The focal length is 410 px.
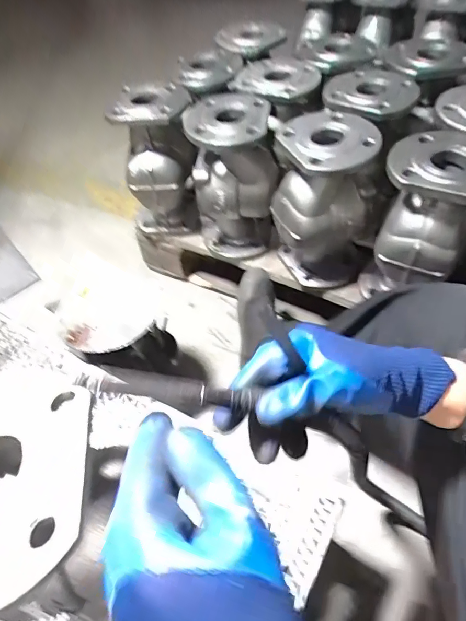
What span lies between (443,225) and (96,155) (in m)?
1.25

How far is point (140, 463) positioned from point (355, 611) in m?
0.57

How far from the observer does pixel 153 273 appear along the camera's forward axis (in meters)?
1.05

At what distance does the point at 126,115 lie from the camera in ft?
2.37

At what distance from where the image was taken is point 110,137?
1.36 metres

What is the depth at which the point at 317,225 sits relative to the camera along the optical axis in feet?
2.30

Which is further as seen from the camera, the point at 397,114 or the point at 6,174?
the point at 6,174

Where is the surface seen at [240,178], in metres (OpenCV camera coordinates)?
(0.014, -0.248, 0.768)

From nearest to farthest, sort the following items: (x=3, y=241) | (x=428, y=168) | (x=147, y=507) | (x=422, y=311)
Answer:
(x=147, y=507) → (x=422, y=311) → (x=428, y=168) → (x=3, y=241)

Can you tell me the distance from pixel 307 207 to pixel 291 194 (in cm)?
4.3

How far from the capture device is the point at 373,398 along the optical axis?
1.029ft

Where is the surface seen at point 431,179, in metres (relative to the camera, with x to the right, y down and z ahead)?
(0.267, -0.176, 0.551)

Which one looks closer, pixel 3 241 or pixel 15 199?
pixel 3 241

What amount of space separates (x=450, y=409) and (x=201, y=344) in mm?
649

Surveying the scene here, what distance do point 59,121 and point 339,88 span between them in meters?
1.01

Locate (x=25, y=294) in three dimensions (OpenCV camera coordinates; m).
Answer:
(-0.529, -0.041, 1.040)

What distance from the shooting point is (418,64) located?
73.3cm

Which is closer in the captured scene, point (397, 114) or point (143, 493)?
point (143, 493)

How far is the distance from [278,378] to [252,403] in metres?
0.03

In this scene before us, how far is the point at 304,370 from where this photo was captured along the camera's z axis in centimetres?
31.6

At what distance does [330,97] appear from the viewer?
0.73m

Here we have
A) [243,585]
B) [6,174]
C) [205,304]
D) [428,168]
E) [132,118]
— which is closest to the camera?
[243,585]

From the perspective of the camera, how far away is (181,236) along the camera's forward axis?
94.5 cm
